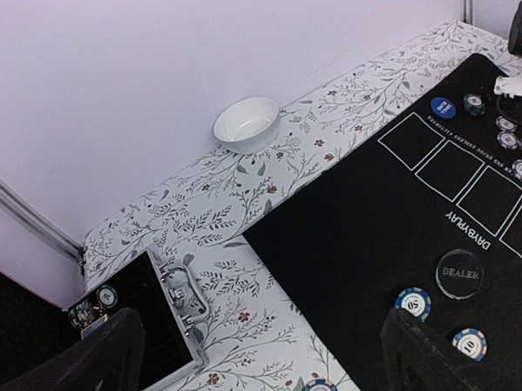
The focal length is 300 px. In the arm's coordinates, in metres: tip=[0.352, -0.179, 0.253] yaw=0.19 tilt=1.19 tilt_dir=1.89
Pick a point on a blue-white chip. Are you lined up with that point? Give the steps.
Blue-white chip: at (414, 299)
Spot straight below the gripper: (332, 371)
Gap right in the picture ≈ 0.098 m
Gap up in the picture ≈ 0.061 m
Picture right, in the arm's axes = (cos(yaw), sin(yaw)) = (cos(0.19), sin(0.19)) = (0.982, 0.189)
Picture up, in the arm's axes = (-sin(yaw), cos(yaw)) = (-0.189, 0.982)
Move = gap right × picture right + gap up × picture up = 0.098 × (0.982, 0.189) + 0.061 × (-0.189, 0.982) = (0.085, 0.078) m
Goal = tip + move = (0.352, -0.179) + (0.085, 0.078) = (0.437, -0.101) m
Length of the move = √(0.085² + 0.078²) = 0.115 m
Lined up (within 0.02 m)? 0.115 ≥ 0.02, so no
